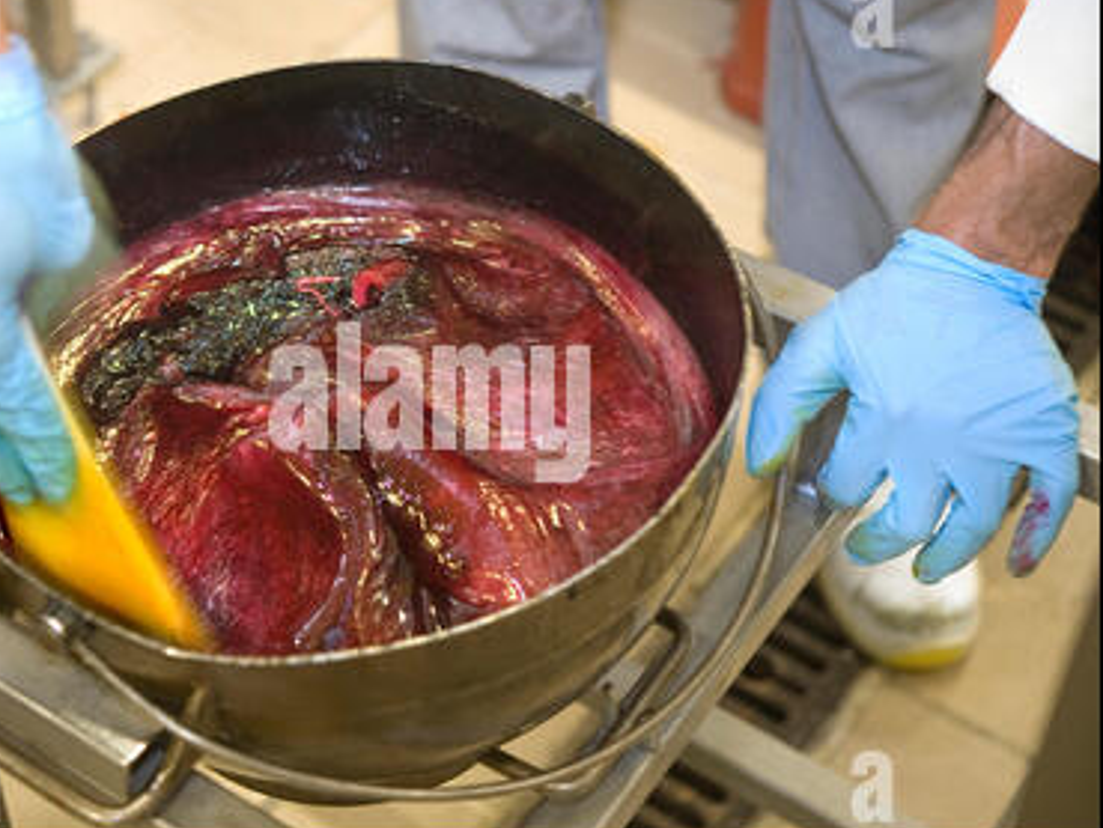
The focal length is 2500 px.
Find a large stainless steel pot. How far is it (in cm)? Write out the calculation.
Location: (463, 153)
Endpoints: (392, 784), (439, 69)
Size in the image = √((439 − 392)² + (784 − 69)²) = 717 px
True size ≈ 37.1 cm
Distance = focal length × true size ÷ size in the image = 2500 × 37.1 ÷ 717 = 129.4 cm
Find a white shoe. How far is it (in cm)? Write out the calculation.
Location: (901, 612)
Endpoints: (818, 582), (976, 632)
Size in the image = √((976 − 818)² + (632 − 582)²) = 166 px
True size ≈ 12.4 cm
Distance = focal length × true size ÷ size in the image = 2500 × 12.4 ÷ 166 = 186.7 cm
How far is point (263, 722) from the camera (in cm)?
113.4
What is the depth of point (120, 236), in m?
1.353
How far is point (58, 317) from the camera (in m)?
1.344
